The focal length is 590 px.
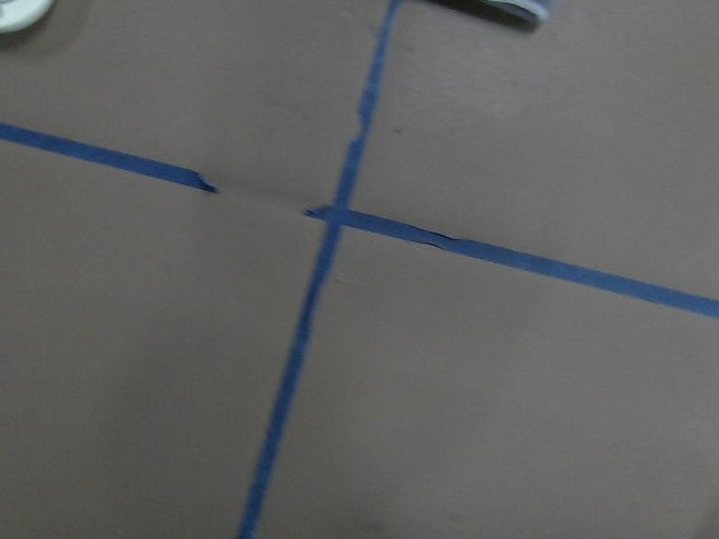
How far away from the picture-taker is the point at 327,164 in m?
0.350

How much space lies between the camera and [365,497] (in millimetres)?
340

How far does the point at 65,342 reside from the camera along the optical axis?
0.344 metres

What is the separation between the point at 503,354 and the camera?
34.5 cm

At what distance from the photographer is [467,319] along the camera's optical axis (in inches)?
13.62

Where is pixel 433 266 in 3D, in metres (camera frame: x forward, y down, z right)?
(0.347, -0.002, 0.043)

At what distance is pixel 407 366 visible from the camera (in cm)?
34.4

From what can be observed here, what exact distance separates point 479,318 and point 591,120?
135mm

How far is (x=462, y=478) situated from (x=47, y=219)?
28.9 cm

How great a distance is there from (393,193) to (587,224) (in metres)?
0.115

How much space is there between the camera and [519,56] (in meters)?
0.354

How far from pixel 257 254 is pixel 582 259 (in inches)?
7.51

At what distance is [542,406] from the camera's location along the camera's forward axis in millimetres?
344

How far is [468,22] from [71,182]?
25.5cm

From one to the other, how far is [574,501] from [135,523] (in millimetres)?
256

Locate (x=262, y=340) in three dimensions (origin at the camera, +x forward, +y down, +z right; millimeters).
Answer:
(345, 42, -57)

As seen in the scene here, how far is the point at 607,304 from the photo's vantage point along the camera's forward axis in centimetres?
34.7

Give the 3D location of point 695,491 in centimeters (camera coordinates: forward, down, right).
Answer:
(34.2, 12.9, 19.5)
